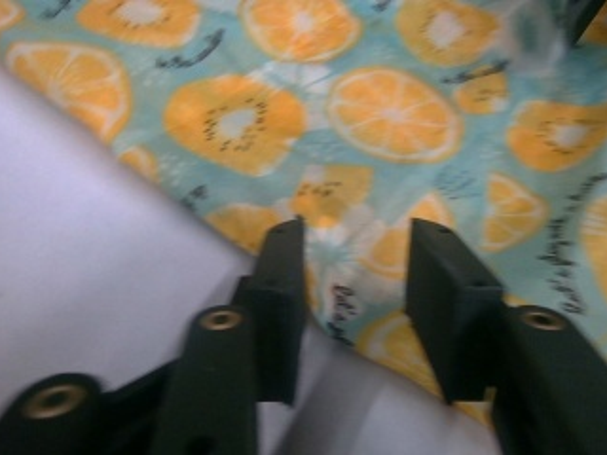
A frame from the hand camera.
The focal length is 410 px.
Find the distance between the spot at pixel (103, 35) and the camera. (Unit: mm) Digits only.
146
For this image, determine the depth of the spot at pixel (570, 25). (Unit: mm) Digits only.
165
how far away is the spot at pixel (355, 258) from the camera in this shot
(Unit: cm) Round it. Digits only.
11
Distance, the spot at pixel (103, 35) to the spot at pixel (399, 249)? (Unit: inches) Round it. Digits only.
5
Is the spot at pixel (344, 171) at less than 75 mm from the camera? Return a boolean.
False
